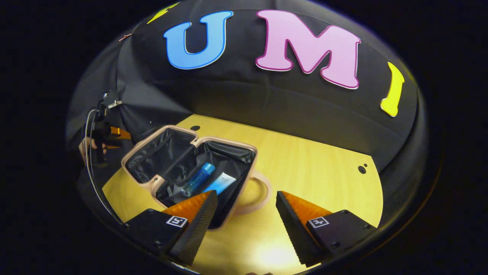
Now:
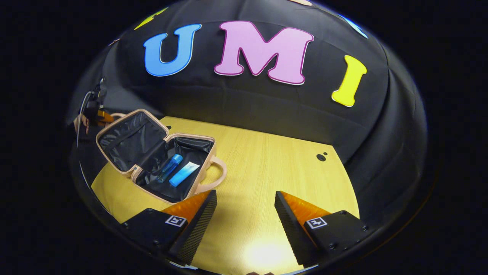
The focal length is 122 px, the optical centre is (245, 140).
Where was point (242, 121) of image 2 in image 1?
[284, 125]
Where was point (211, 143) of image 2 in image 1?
[251, 152]
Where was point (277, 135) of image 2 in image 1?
[320, 143]
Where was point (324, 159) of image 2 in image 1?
[364, 171]
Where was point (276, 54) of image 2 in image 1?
[329, 51]
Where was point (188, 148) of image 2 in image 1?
[221, 155]
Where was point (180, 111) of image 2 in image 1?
[211, 109]
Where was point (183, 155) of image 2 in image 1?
[216, 163]
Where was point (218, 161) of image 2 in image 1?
[260, 177]
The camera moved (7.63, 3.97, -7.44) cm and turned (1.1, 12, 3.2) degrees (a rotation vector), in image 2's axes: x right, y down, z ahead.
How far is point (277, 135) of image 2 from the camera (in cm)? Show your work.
In image 1: (320, 143)
Lens distortion: too large to triangulate
Depth ~ 66.6 cm
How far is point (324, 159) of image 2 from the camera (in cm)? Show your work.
In image 1: (364, 171)
Lens distortion: too large to triangulate
Depth ~ 53.2 cm
